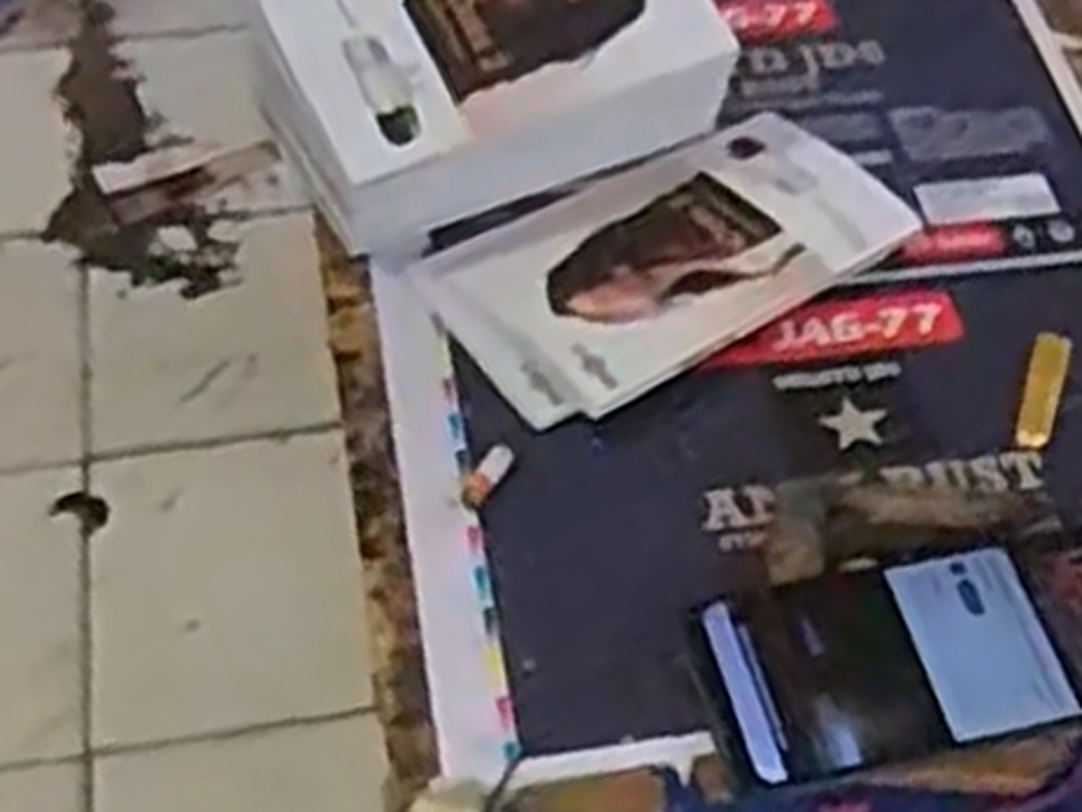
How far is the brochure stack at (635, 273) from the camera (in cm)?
76.6
